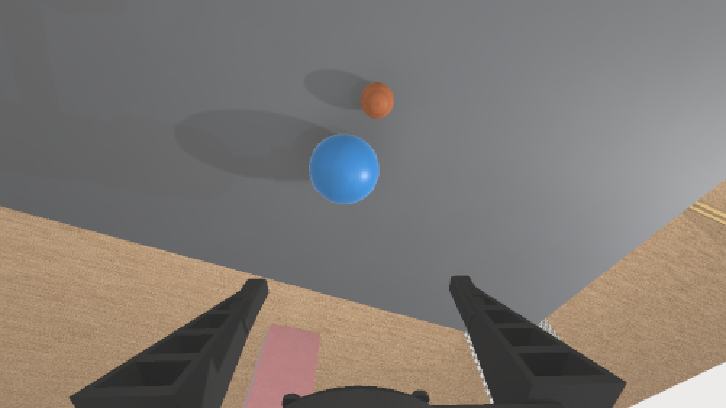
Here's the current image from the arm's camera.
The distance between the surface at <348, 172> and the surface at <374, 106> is 6 cm.
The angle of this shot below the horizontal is 59°.
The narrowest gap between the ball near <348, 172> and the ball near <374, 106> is 2 cm.
